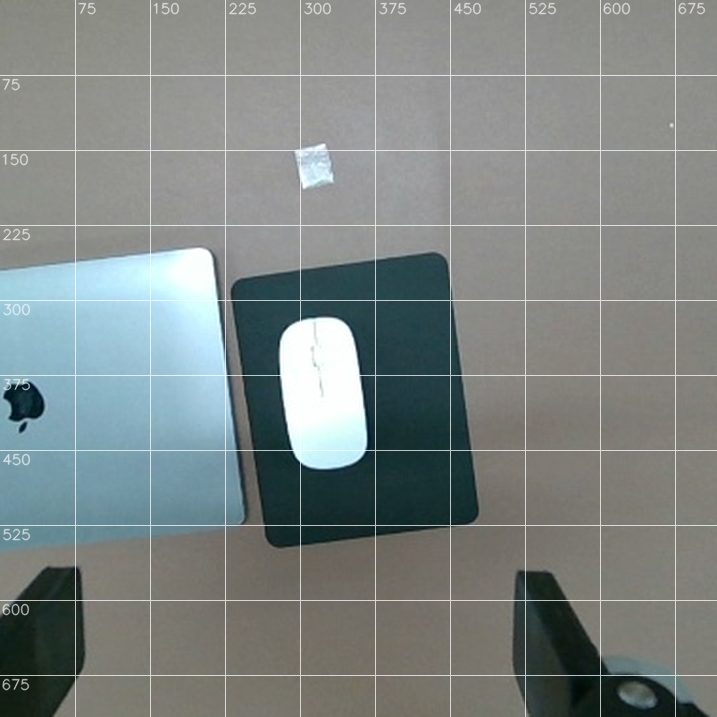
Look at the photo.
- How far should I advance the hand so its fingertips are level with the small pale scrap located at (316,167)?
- 0.389 m.
